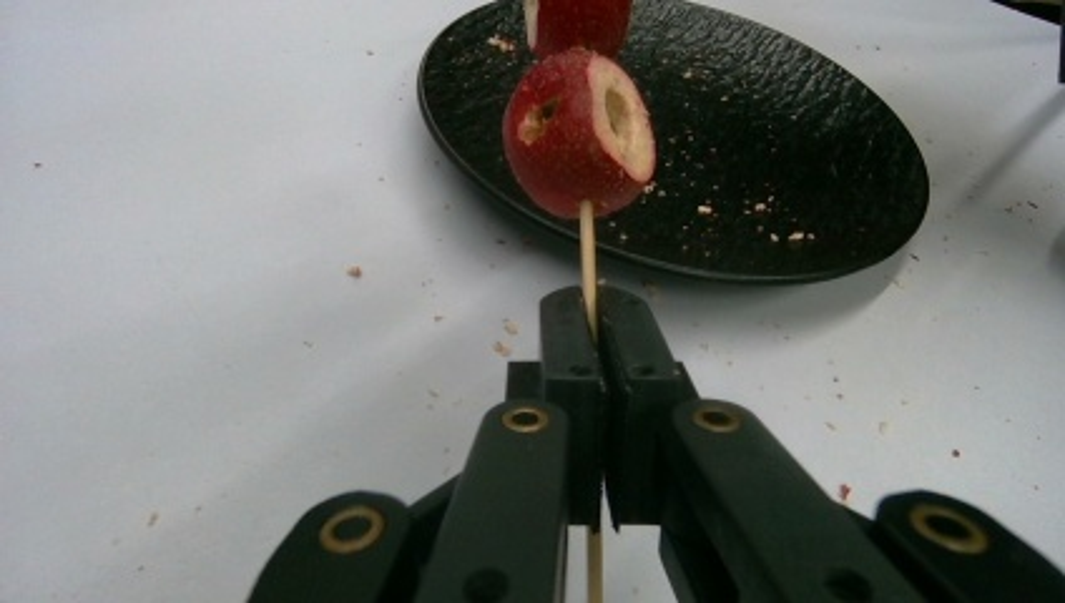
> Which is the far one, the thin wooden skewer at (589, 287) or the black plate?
black plate
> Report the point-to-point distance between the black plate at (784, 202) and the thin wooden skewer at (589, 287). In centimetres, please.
14.2
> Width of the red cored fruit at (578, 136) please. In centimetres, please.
2.5
